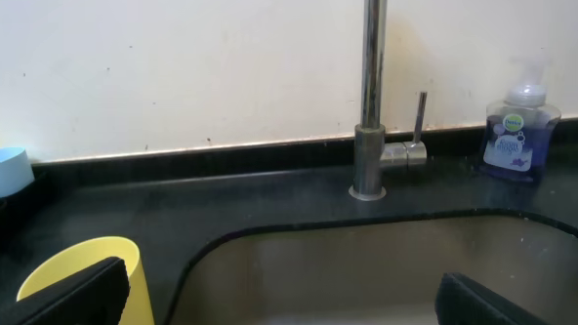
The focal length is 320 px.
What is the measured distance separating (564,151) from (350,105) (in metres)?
0.340

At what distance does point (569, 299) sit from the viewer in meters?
0.340

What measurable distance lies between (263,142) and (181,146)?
12.8 centimetres

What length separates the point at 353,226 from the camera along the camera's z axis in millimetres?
379

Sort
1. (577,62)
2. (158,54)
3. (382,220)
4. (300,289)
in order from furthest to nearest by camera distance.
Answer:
(577,62) → (158,54) → (300,289) → (382,220)

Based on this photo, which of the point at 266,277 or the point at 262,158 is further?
the point at 262,158

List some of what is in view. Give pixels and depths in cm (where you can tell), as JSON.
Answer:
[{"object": "soap bottle", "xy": [520, 133], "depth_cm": 40.6}, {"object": "yellow cup", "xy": [139, 304]}]

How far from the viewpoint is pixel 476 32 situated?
0.451 meters

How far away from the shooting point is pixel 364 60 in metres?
0.358

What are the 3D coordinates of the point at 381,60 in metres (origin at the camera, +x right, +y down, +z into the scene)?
(0.101, -0.112, 0.354)

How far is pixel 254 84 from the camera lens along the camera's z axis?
460 mm

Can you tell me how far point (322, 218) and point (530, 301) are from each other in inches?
10.08

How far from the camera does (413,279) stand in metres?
0.409

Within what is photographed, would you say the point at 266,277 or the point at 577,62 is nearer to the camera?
the point at 266,277

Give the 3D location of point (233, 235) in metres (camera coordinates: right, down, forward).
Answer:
(-0.065, 0.086, 0.373)

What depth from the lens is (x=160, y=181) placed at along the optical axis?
0.498m

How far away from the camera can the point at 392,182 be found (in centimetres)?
44.9

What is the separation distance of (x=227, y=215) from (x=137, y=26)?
277 mm
